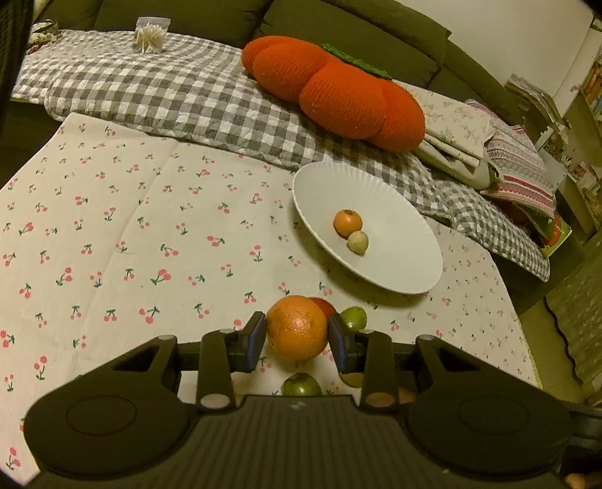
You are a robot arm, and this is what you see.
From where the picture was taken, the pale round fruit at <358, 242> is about 31 centimeters away.
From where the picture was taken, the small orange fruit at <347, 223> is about 32 centimeters away.
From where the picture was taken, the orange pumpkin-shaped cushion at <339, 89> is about 34 centimeters away.
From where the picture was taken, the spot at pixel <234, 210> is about 29 centimeters away.
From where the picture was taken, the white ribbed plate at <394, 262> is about 33 centimeters away.
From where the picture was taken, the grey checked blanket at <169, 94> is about 31 centimeters away.
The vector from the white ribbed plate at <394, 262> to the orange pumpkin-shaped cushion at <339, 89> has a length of 24 centimeters.
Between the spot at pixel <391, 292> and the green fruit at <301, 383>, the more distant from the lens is the spot at pixel <391, 292>.
